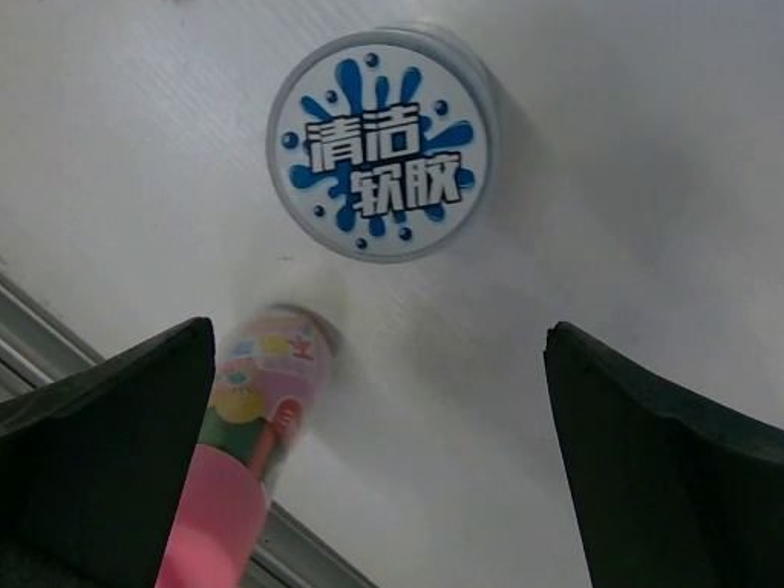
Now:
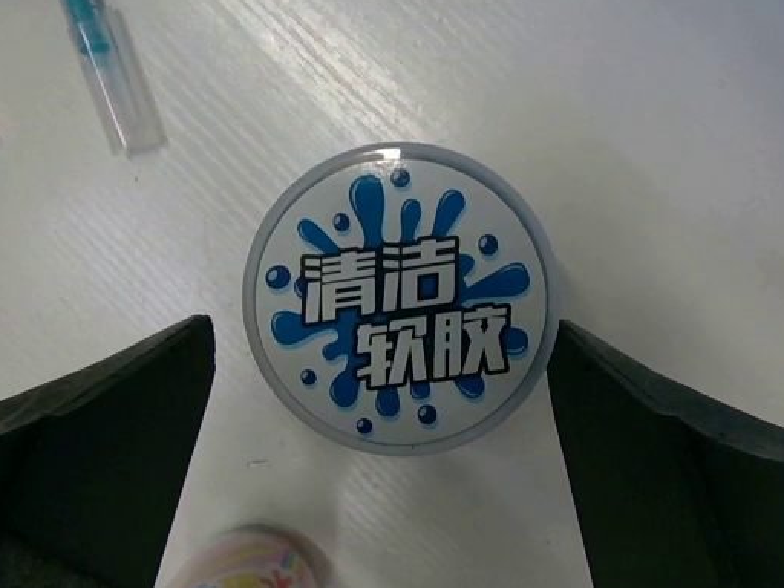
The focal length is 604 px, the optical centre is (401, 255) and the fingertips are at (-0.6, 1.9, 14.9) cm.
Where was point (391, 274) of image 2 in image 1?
[371, 134]
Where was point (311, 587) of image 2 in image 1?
[325, 349]
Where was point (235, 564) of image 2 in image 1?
[268, 328]
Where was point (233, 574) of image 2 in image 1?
[267, 335]
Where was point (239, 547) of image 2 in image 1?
[271, 317]
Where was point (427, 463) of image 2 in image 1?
[409, 266]
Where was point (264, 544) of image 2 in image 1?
[290, 317]
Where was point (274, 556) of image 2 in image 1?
[298, 326]
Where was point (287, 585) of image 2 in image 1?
[306, 346]
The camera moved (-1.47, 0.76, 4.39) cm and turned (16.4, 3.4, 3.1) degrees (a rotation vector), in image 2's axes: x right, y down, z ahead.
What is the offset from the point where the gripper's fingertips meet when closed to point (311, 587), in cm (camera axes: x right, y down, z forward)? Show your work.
Same point in image 1: (325, 349)
Lens distortion: small, but the point shifts too little to triangulate reliably
Depth: about 18.8 cm
Right of the camera = (x - centre x) * depth / focal length = (311 - 401) * 18.8 / 604 = -2.8 cm
Down from the camera = (y - centre y) * depth / focal length = (587 - 255) * 18.8 / 604 = 10.3 cm
From the fingertips = (right, down, depth) - fingertips = (-2.8, 10.3, 18.8) - (-0.6, 1.9, 14.9) = (-2.2, 8.4, 3.9) cm
Would the fingertips close on that exact spot? no
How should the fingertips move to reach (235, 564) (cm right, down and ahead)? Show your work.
Same point in image 1: (268, 328)
Lens distortion: small, but the point shifts too little to triangulate reliably
Depth: about 18.0 cm
Right of the camera = (x - centre x) * depth / focal length = (235 - 401) * 18.0 / 604 = -4.9 cm
Down from the camera = (y - centre y) * depth / focal length = (564 - 255) * 18.0 / 604 = 9.2 cm
From the fingertips = (right, down, depth) - fingertips = (-4.9, 9.2, 18.0) - (-0.6, 1.9, 14.9) = (-4.3, 7.3, 3.1) cm
Would the fingertips close on that exact spot? no
